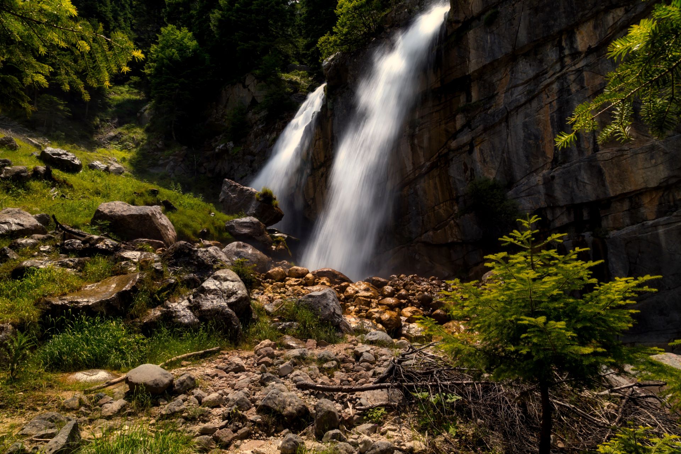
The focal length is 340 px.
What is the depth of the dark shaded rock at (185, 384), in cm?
377.1
